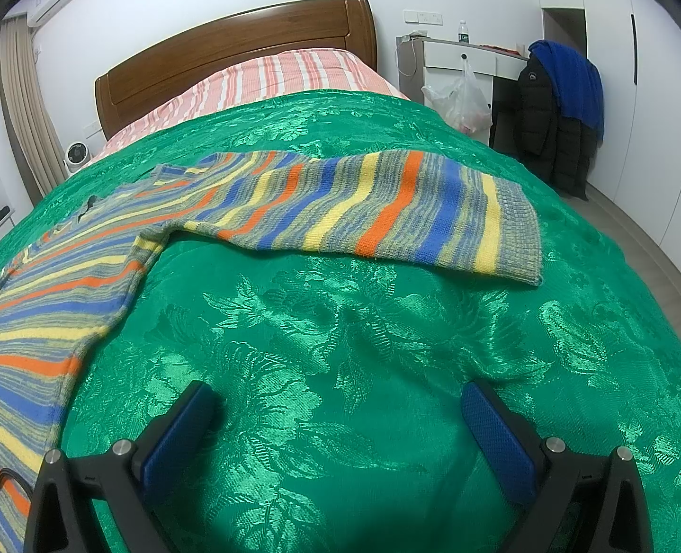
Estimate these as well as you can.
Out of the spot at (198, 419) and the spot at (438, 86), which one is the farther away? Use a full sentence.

Of the spot at (198, 419) and the spot at (438, 86), the more distant from the viewpoint is the spot at (438, 86).

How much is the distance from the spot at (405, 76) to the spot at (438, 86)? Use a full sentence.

The spot at (405, 76) and the spot at (438, 86) sit about 30.3 cm from each other.

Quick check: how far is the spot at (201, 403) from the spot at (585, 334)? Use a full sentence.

The spot at (201, 403) and the spot at (585, 334) are 16.3 cm apart.

